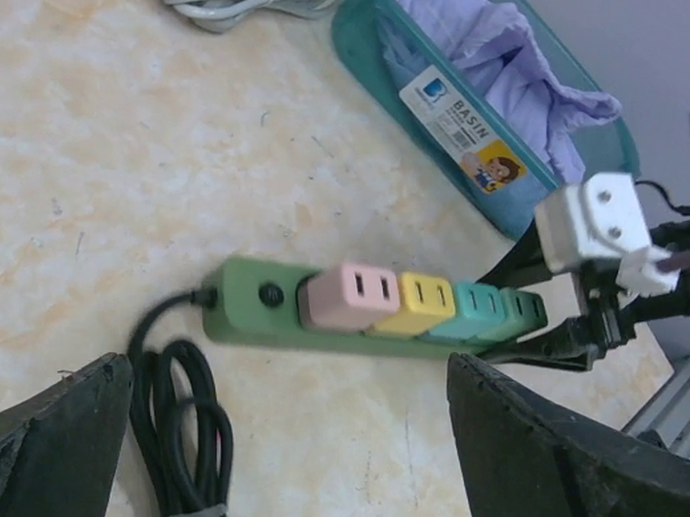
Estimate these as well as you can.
**Question:** If a cursor moved straight across the picture from right to left, would it pass the pink plug at (350, 297) before the teal plug at (479, 307)?
**Answer:** no

**Question:** If a cursor that belongs on the teal plug at (479, 307) sat on the pink plug at (350, 297) instead, which way would it be off, left or right?
**Answer:** left

